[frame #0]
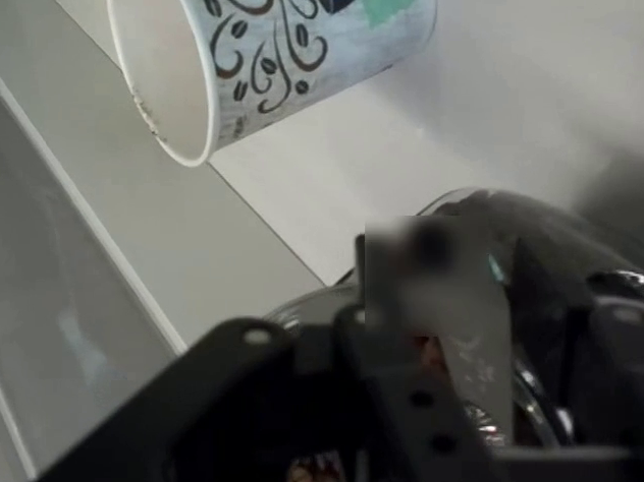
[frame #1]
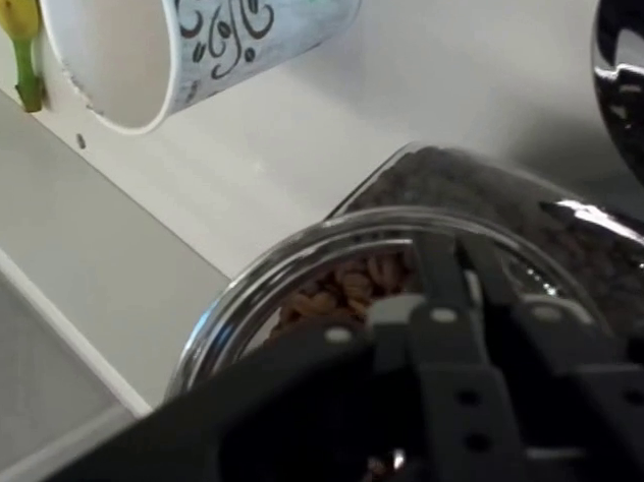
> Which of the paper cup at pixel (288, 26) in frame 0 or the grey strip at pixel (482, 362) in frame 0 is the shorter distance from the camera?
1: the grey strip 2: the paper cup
1: the grey strip
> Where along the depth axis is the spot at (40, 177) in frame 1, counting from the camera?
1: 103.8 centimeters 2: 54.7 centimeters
2: 54.7 centimeters
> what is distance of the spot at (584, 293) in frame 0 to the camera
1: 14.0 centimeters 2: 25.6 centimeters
1: 14.0 centimeters
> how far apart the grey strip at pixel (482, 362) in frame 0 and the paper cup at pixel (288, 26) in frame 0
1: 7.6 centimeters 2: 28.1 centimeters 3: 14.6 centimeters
3: 14.6 centimeters
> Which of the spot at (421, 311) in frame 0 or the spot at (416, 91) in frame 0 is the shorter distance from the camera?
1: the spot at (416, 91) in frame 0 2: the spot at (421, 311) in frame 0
2: the spot at (421, 311) in frame 0
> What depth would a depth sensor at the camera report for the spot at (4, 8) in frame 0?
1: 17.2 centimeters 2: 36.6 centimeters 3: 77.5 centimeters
3: 77.5 centimeters
